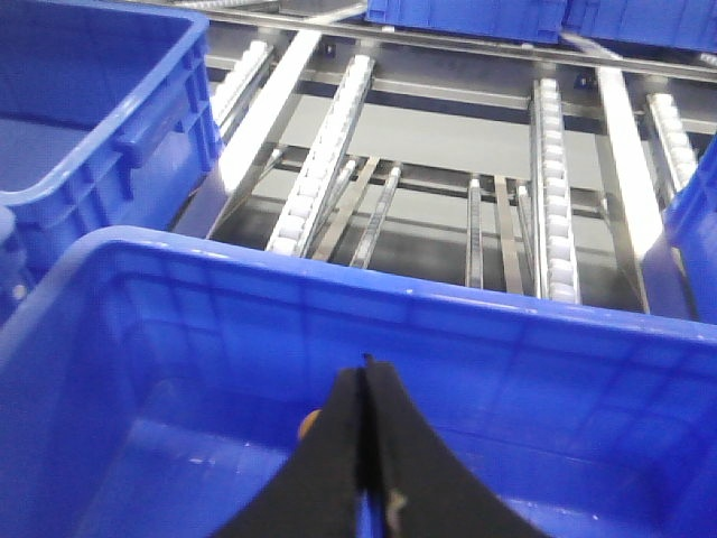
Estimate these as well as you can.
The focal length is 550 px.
camera depth of the point at (622,128) - 76.5cm.
camera depth of the point at (176,47) - 51.3cm.
camera depth of the point at (232,297) - 35.3cm.
camera depth of the point at (556,247) - 57.5cm.
